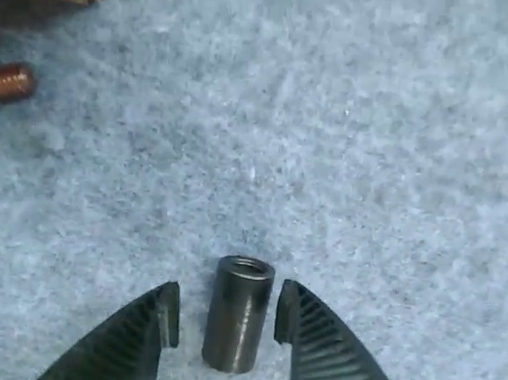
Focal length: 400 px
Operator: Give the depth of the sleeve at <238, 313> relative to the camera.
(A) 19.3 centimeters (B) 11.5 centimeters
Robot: (B)
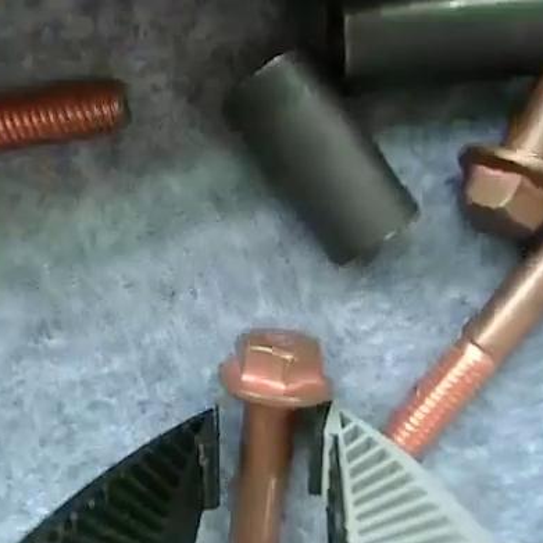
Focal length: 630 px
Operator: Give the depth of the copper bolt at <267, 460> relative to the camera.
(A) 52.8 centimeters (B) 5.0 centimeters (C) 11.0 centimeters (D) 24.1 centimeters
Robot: (C)
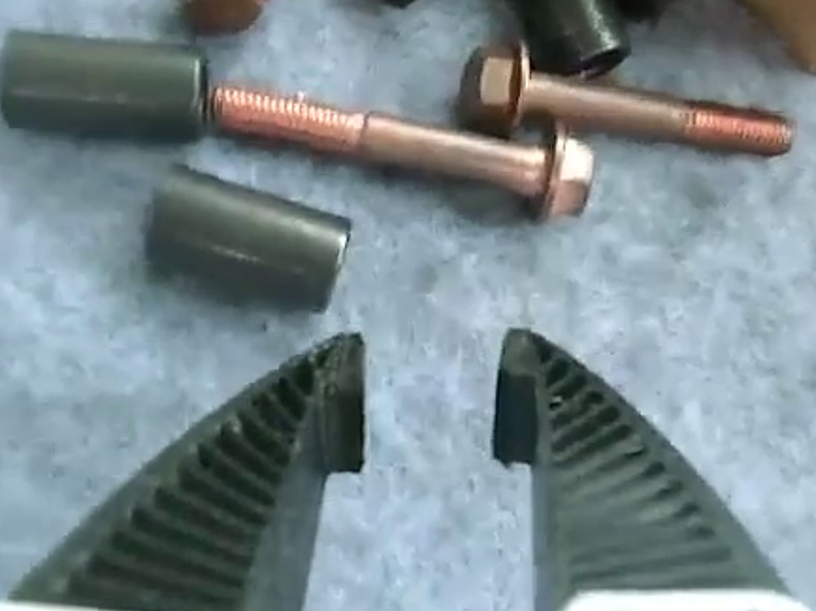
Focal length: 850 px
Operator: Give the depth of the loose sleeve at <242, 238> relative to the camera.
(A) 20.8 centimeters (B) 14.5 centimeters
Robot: (B)
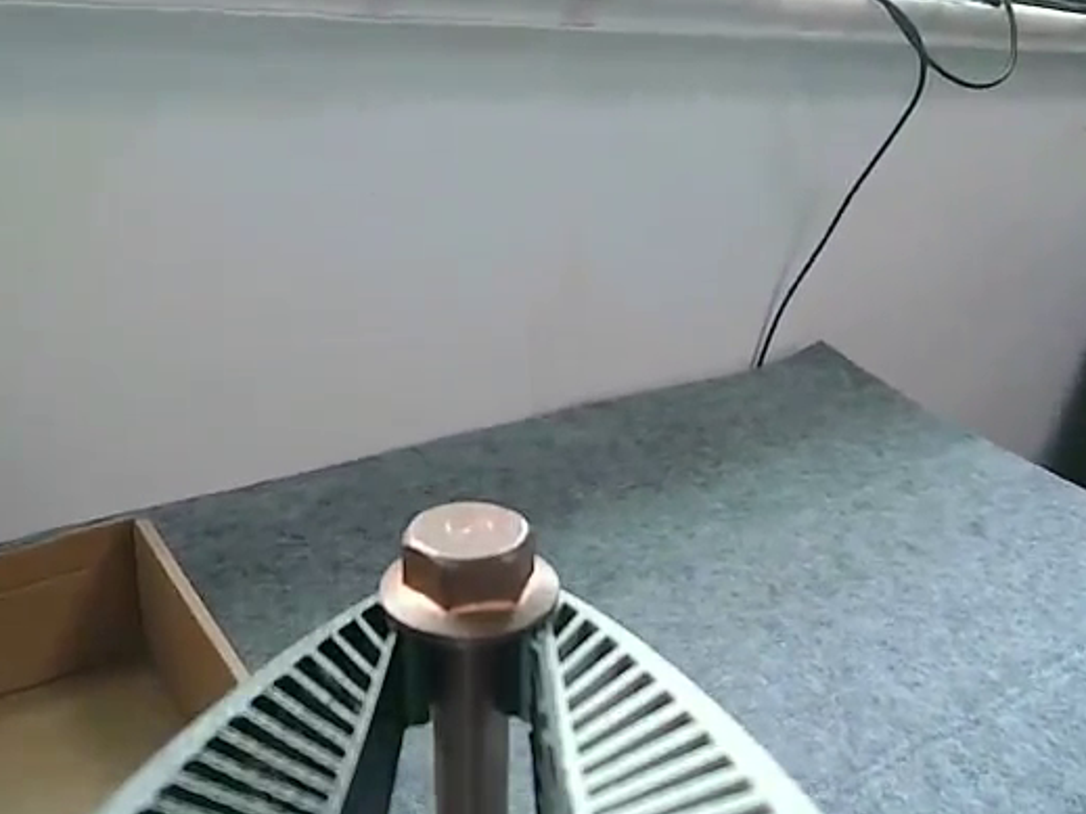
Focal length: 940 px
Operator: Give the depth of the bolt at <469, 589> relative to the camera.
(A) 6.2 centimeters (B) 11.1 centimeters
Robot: (B)
